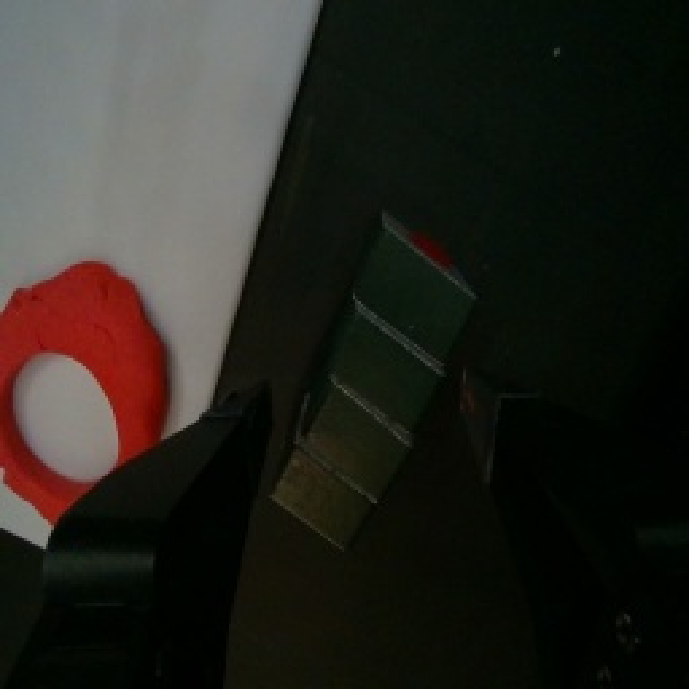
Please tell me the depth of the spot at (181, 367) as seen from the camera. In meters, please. 0.205 meters
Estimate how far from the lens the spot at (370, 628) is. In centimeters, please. 23.7 centimeters
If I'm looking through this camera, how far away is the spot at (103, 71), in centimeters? 18.3 centimeters
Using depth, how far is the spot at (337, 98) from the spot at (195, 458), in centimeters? 13.0 centimeters
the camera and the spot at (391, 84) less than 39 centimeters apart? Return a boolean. True
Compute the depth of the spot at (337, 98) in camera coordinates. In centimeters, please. 17.6 centimeters
